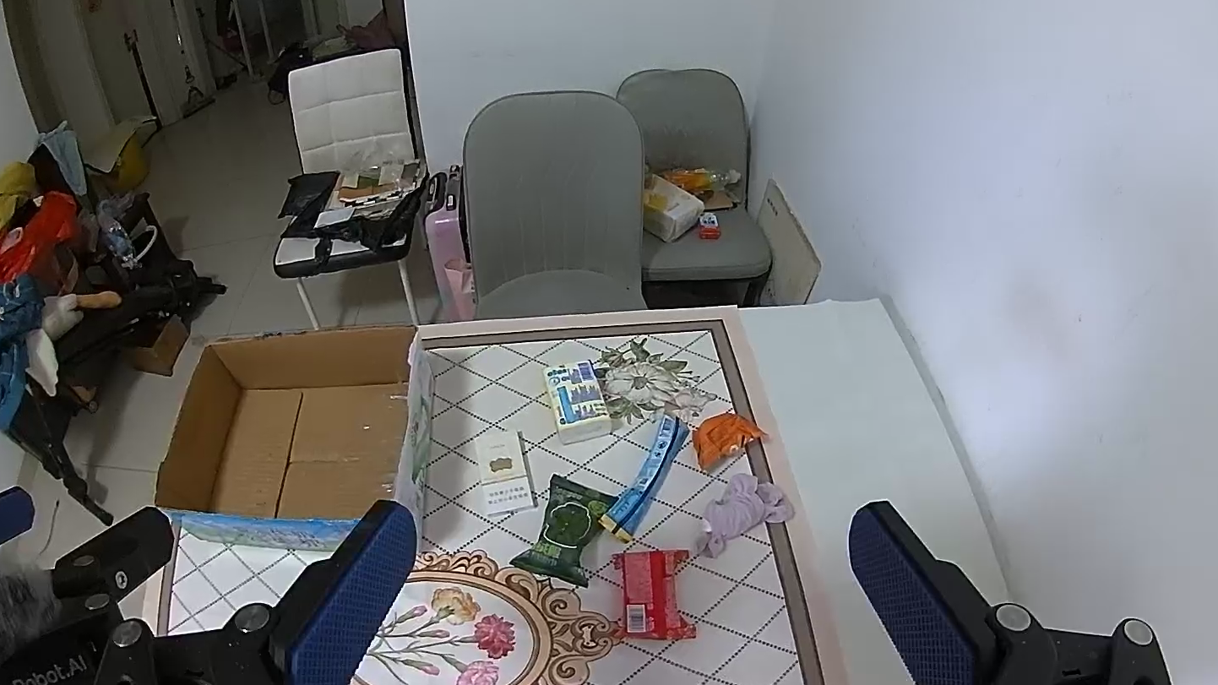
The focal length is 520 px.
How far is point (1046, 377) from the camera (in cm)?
50.4
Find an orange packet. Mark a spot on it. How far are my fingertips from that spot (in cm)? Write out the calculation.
Where the fingertips would meet: pixel (634, 499), depth ≈ 12.9 cm
Orange packet: pixel (723, 437), depth ≈ 60.8 cm
Ahead = object depth - fingertip depth = 60.8 - 12.9 = 47.9 cm
Right of the fingertips ≈ 10.9 cm
Down from the fingertips ≈ 6.1 cm
Distance = √(ahead² + right² + down²) = √(47.9² + 10.9² + 6.1²) = 49.5 cm
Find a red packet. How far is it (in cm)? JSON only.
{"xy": [649, 594], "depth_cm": 50.5}
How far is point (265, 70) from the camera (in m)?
3.09
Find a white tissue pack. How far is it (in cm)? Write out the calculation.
Pixel: (580, 401)
Opposite edges: (570, 363), (586, 436)
Size in the image = √((586 - 570)² + (436 - 363)²) = 75 px
Actual size ≈ 9.4 cm
Depth = focal length × actual size / size in the image = 520 × 9.4 / 75 = 65.2 cm
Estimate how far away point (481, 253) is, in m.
1.14
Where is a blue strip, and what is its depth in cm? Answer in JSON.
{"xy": [649, 475], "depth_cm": 59.7}
